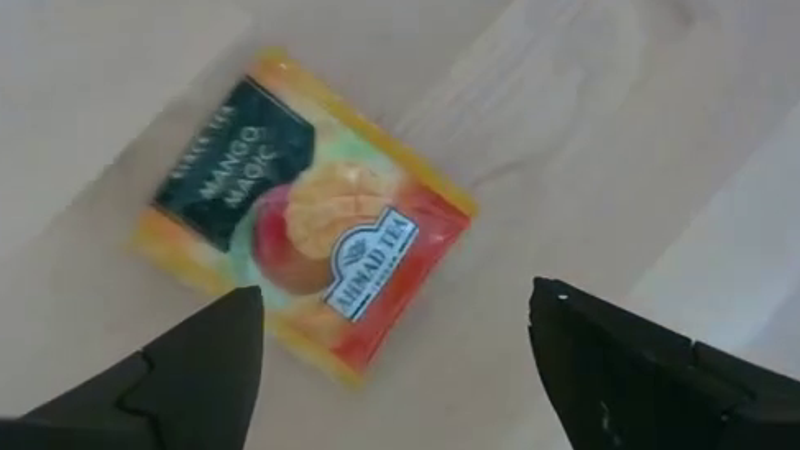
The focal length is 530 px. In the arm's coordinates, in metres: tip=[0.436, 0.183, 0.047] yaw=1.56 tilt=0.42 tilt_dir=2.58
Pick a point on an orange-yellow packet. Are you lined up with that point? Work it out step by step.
Orange-yellow packet: pixel (301, 207)
Where the gripper would land: (346, 270)
Error right in the image ~ -0.012 m
Error up in the image ~ 0.018 m
Image right, in the arm's axes = (cos(yaw), sin(yaw)) = (cos(1.56), sin(1.56)) = (0.011, 1.000)
Image up, in the arm's axes = (-sin(yaw), cos(yaw)) = (-1.000, 0.011)
Move = error right * image right + error up * image up = -0.012 * (0.011, 1.000) + 0.018 * (-1.000, 0.011) = (-0.018, -0.012) m
Target = tip + move = (0.436, 0.183) + (-0.018, -0.012) = (0.418, 0.171) m
Distance to move = sqrt((-0.018)**2 + (-0.012)**2) = 0.022 m
Lined up (within 0.02 m)? 0.022 >= 0.02, so no
